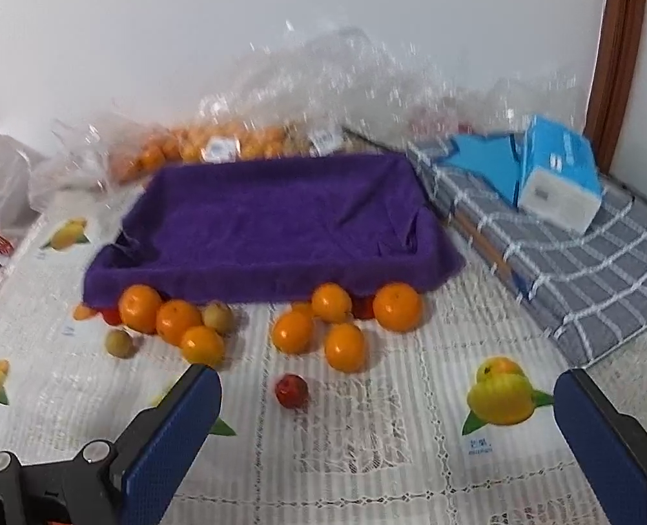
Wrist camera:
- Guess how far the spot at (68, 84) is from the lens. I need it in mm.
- roughly 582 mm
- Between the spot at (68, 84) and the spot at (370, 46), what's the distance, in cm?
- roughly 56.2 cm
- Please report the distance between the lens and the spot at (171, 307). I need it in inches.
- roughly 12.6 in
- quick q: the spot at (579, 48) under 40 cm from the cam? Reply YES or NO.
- NO
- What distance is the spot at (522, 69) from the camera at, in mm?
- roughly 554 mm
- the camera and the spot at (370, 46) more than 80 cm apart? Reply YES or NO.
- NO
